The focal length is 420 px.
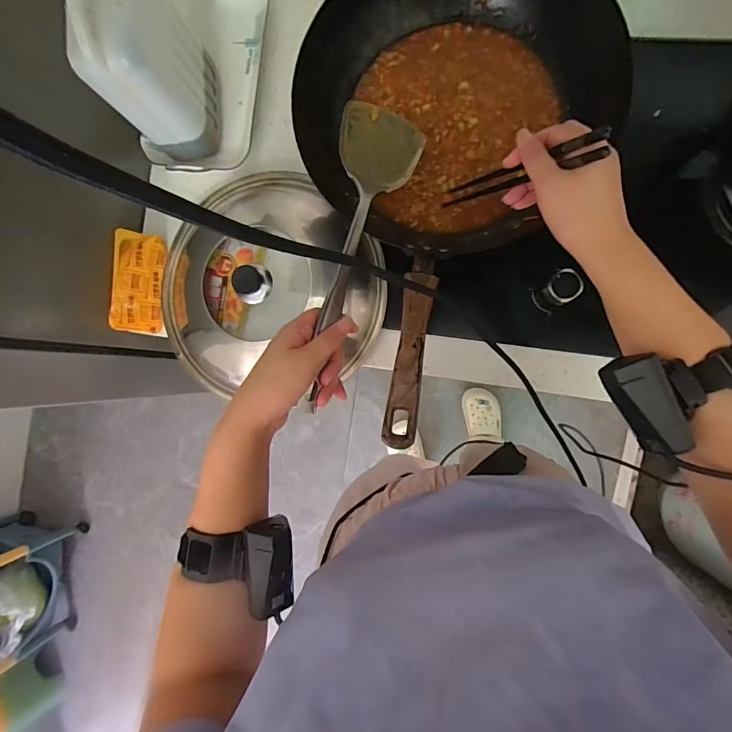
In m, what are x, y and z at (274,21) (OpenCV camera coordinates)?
(-0.138, -0.520, 0.626)

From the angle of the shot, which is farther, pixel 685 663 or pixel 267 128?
pixel 267 128

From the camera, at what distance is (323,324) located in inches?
14.47

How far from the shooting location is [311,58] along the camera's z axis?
0.46m

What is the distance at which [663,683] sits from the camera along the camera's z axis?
0.627 ft

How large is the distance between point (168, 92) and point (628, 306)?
0.56m

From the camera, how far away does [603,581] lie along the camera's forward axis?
24.5cm

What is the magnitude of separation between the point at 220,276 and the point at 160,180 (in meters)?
0.23

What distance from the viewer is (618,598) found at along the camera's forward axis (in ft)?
0.77

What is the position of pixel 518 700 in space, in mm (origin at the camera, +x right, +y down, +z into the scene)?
(74, 162, 201)

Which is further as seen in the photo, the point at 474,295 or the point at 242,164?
the point at 474,295

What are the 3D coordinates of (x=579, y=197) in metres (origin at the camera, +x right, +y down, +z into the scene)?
(0.157, -0.123, 0.304)

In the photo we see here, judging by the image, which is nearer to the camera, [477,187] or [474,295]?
[477,187]

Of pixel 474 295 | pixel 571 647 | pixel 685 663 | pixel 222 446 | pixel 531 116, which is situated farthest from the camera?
pixel 474 295

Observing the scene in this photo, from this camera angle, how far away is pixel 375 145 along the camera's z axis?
0.44m

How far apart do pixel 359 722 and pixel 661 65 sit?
2.527ft

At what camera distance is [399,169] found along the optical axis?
0.45 metres

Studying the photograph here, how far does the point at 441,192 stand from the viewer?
0.50 metres

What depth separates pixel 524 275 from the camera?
76.7 cm

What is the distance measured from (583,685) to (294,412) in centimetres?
130.2

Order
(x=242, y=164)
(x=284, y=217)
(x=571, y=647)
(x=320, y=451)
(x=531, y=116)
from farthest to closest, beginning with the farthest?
(x=320, y=451)
(x=284, y=217)
(x=242, y=164)
(x=531, y=116)
(x=571, y=647)

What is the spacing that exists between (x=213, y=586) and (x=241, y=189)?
1.847ft

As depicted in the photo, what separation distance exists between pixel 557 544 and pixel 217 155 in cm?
65.7
